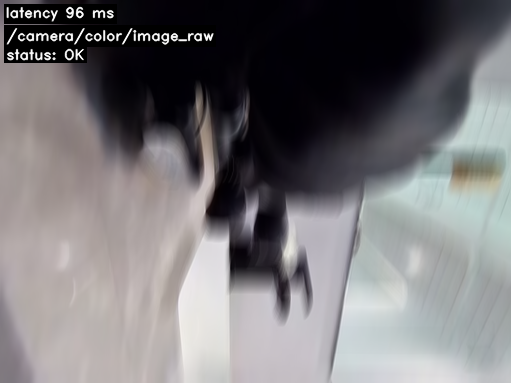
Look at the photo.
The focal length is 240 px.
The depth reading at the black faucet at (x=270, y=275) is 0.53 metres.
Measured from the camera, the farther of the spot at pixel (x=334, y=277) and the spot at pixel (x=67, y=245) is the spot at pixel (x=334, y=277).
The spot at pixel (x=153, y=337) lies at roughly 0.11 metres from the camera.
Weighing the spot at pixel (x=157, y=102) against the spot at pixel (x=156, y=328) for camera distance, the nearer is the spot at pixel (x=157, y=102).
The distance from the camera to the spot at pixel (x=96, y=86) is 0.07 metres.
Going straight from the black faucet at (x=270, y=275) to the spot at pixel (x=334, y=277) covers 0.17 metres.
